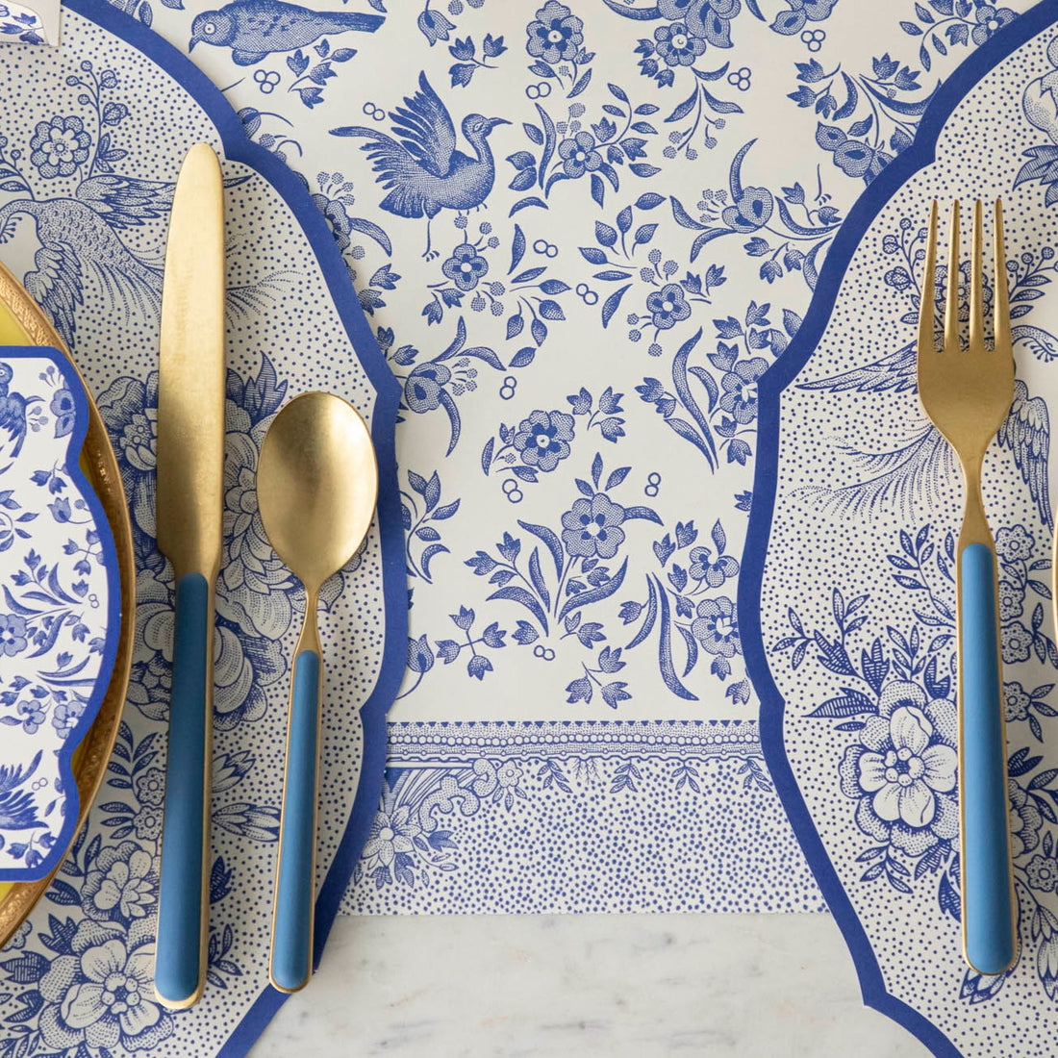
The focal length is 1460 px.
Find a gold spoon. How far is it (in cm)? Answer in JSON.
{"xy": [313, 549], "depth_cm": 40.4}
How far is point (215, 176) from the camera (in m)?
0.414
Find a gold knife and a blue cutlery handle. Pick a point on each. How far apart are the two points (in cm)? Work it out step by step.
Gold knife: pixel (192, 562), depth ~ 39.9 cm
Blue cutlery handle: pixel (984, 772), depth ~ 38.8 cm
Offset in the image plane ~ 22.1 cm
Depth offset = 39.9 - 38.8 = 1.1 cm
Straight-line distance = sqrt(offset in the image plane**2 + depth offset**2) = sqrt(22.1**2 + 1.1**2) = 22.1 cm
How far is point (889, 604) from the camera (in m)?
0.411
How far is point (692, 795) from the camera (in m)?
0.402
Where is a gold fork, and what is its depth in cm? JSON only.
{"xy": [982, 728], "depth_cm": 38.9}
